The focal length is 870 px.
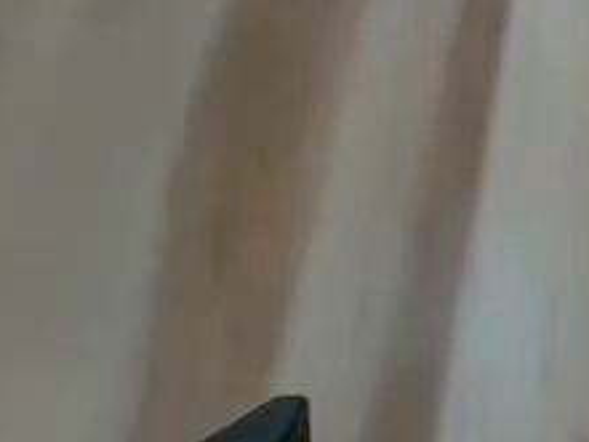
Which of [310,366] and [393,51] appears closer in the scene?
[310,366]

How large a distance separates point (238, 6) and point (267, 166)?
0.195 feet

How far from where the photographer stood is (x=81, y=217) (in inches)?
10.07

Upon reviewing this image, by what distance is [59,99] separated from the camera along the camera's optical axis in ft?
0.903

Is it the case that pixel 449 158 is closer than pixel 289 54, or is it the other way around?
pixel 449 158

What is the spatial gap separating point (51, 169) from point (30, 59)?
40 mm

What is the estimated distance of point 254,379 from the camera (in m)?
0.227

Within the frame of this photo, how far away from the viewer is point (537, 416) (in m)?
0.213

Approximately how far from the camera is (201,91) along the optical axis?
271mm

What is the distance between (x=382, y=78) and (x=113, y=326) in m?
0.107

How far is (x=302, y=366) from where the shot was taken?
0.228 metres

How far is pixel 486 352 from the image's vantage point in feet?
0.732

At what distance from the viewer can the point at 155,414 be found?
8.91 inches

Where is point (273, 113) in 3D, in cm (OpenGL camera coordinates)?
(-0.5, 3.2, -26.5)

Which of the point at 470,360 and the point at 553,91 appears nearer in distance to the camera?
the point at 470,360

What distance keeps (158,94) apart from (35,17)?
50 millimetres

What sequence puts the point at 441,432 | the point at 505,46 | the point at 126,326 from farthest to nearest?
the point at 505,46
the point at 126,326
the point at 441,432

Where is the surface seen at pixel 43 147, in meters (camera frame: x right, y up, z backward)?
(-0.070, 0.020, -0.268)

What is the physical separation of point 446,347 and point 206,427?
0.065m

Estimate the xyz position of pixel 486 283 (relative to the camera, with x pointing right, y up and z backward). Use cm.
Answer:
(5.3, -1.7, -23.2)

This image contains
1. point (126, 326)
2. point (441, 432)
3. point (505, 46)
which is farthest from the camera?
point (505, 46)

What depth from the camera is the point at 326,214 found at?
0.248m

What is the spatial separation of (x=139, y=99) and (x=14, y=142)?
3.7 centimetres
